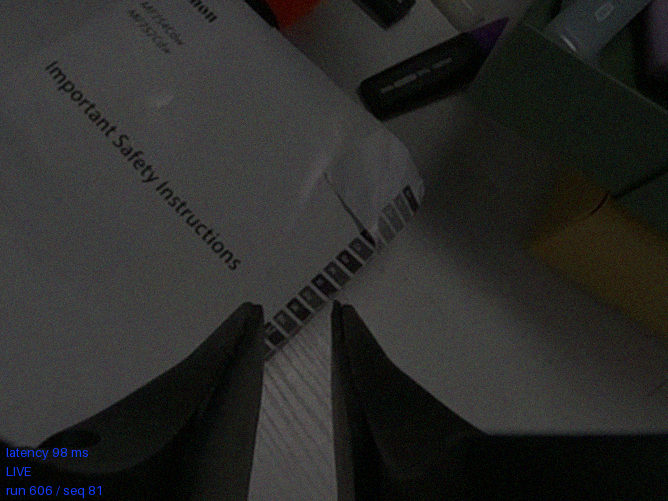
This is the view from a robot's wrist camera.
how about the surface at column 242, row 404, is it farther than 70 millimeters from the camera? Yes.
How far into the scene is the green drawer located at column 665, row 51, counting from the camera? Looks like 306 millimeters.
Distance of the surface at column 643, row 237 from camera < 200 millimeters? No.
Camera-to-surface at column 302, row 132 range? That's 318 millimeters.
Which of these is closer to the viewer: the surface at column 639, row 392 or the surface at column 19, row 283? I'd say the surface at column 19, row 283.
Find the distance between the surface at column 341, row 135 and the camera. Roughly 317 millimeters.
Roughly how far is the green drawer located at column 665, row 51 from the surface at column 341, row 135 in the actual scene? Approximately 154 millimeters.
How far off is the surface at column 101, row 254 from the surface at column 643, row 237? About 242 millimeters.
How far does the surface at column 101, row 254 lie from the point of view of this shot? Roughly 293 millimeters.
